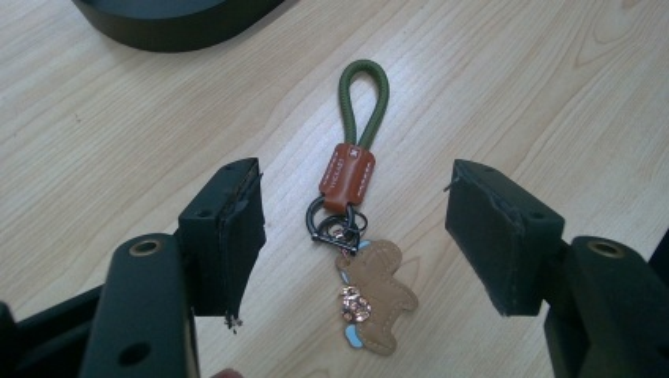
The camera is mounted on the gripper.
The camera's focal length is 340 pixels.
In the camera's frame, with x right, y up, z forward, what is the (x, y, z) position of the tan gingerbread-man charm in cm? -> (2.3, -5.7, 18.2)
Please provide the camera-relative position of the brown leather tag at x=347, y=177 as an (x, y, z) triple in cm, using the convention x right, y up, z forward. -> (0.7, 0.7, 19.4)
